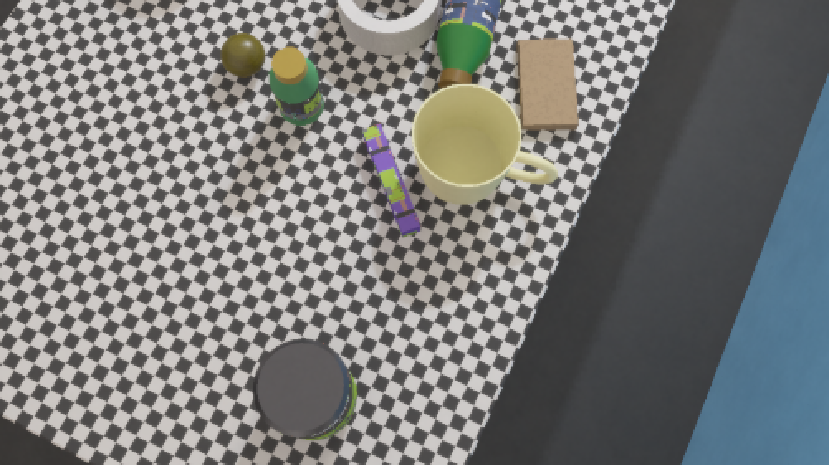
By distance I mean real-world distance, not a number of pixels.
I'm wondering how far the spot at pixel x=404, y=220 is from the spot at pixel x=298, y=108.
0.142 m
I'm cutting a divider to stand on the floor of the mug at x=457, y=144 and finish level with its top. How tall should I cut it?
0.079 m
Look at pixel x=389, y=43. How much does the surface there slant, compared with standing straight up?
0°
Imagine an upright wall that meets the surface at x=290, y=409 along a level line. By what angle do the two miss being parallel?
90°
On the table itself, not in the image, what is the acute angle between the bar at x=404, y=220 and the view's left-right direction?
69°
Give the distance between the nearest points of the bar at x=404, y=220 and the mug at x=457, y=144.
0.018 m
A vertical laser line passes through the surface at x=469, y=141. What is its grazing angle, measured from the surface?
90°
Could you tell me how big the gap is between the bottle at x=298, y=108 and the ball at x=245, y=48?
0.027 m
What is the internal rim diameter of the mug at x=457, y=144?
0.092 m
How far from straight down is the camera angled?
14°
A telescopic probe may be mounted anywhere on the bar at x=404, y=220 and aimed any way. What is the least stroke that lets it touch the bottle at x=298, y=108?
0.047 m
